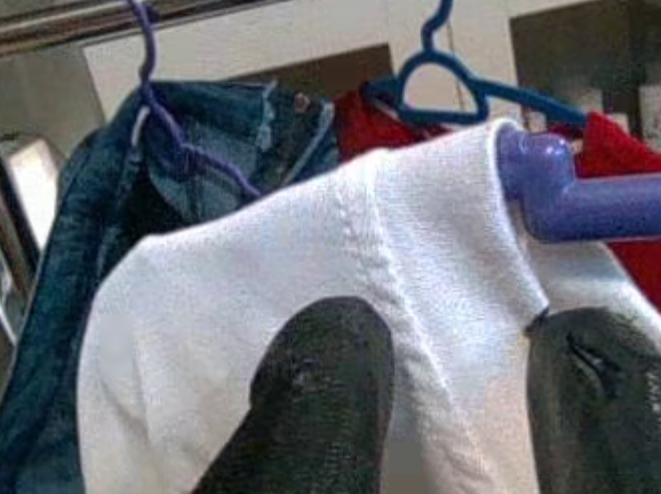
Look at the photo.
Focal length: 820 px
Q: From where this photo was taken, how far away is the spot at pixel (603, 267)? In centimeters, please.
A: 11.7 centimeters
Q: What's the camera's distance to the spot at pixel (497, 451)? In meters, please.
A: 0.106 meters
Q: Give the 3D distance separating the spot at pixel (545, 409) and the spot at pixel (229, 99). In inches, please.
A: 14.7 inches
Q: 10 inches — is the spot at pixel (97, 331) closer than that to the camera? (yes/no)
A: yes
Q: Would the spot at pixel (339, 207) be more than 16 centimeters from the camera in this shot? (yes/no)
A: no
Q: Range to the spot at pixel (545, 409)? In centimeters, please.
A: 8.8 centimeters
